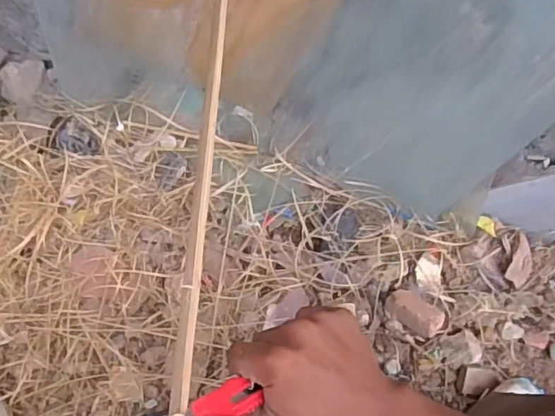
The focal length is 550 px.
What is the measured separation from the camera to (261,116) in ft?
3.474

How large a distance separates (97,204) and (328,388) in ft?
2.346

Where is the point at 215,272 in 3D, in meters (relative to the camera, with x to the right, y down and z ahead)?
(-0.107, 0.113, 0.917)

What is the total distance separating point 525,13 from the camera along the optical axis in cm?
83.7

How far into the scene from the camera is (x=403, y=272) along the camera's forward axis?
958 millimetres

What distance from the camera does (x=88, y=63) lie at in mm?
1084

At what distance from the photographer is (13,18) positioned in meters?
1.117

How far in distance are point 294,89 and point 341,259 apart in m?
0.318

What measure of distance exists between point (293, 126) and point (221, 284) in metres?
0.336

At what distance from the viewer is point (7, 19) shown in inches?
44.12

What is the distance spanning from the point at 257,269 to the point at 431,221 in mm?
321

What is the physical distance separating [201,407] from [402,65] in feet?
2.505

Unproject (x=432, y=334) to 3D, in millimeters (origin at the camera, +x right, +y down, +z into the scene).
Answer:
(258, 216, 913)

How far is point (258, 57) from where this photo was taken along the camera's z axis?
1015 millimetres

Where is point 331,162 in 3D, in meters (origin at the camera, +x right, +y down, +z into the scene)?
(0.098, -0.077, 1.059)

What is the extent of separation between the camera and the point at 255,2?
0.965m

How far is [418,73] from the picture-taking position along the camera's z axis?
0.942 metres
